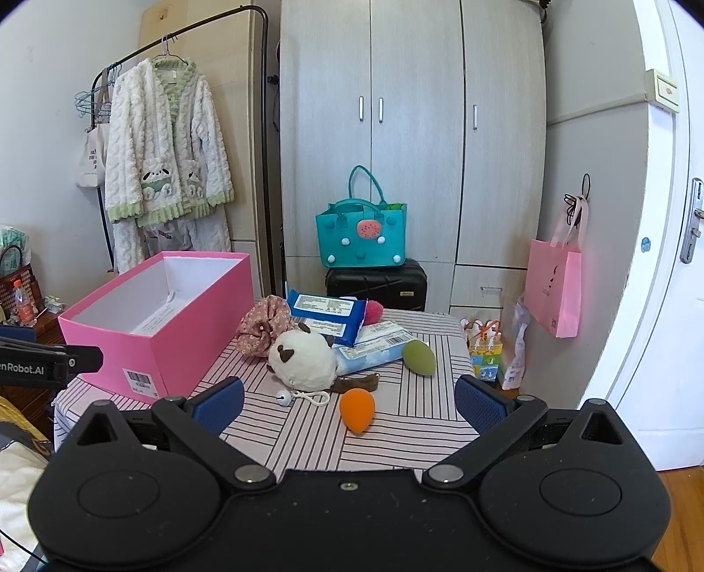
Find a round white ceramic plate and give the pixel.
No round white ceramic plate visible.
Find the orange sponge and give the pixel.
(357, 409)
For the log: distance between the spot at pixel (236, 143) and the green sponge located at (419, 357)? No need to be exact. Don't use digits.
Fifty inches.
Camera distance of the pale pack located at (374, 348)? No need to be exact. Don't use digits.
Eighteen inches.
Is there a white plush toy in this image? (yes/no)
Yes.
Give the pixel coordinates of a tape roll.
No tape roll in this image.
